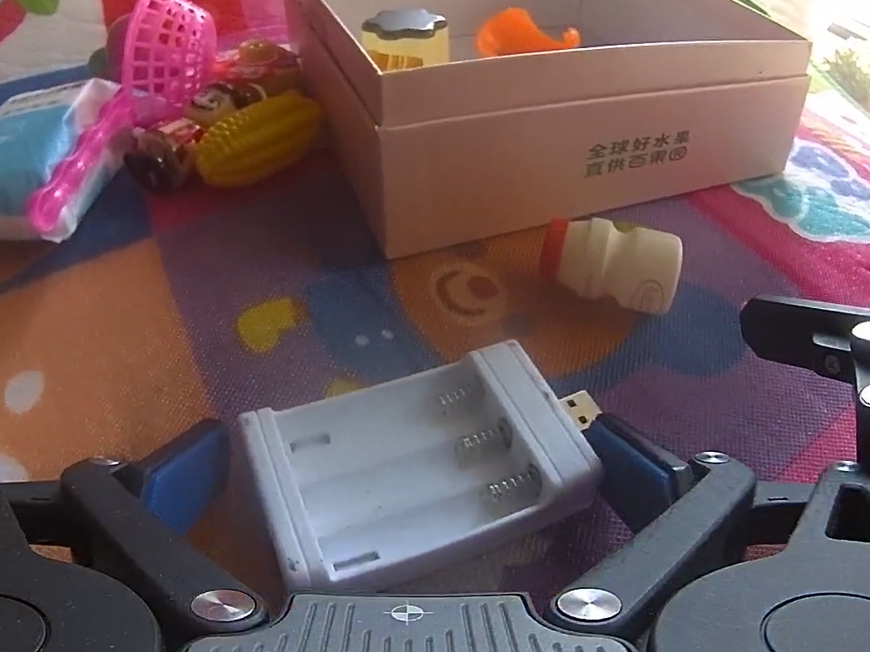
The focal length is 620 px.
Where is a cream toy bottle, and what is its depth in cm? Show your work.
Pixel: (614, 257)
Edges: (599, 301), (617, 224)
Size in the image = √((617 − 599)² + (301 − 224)²) = 79 px
Actual size ≈ 2.5 cm
Depth = focal length × actual size / size in the image = 620 × 2.5 / 79 = 19.6 cm
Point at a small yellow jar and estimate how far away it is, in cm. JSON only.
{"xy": [406, 36], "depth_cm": 27.6}
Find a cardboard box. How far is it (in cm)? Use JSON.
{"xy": [570, 142], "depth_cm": 20.5}
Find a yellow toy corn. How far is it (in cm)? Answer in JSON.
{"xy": [261, 137], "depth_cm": 23.9}
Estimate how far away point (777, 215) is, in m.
0.233
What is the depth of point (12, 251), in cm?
23.0
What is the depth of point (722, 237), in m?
0.224
